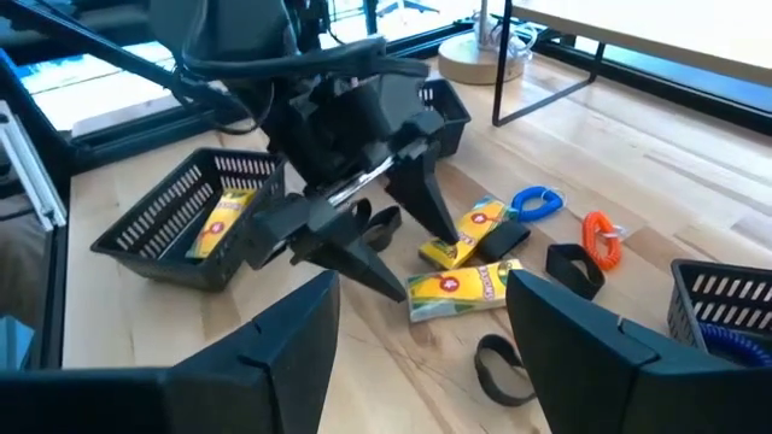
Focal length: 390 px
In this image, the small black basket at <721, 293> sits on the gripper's right.
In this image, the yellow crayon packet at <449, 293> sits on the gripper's right.
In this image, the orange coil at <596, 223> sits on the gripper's right.
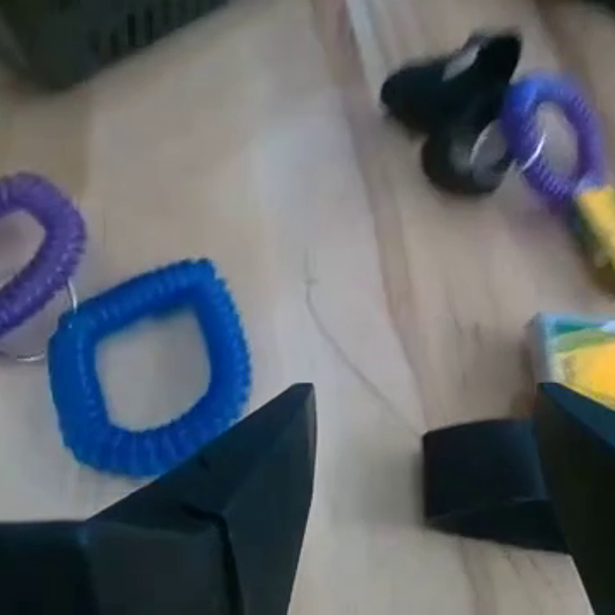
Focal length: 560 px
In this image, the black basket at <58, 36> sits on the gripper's left.
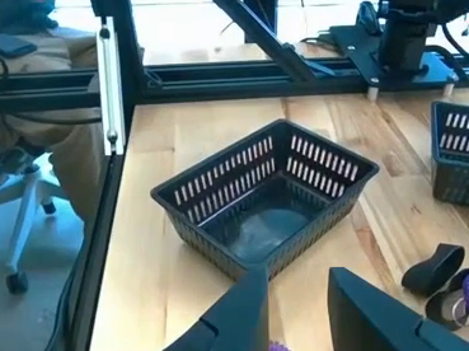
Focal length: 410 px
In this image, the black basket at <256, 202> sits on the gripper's left.
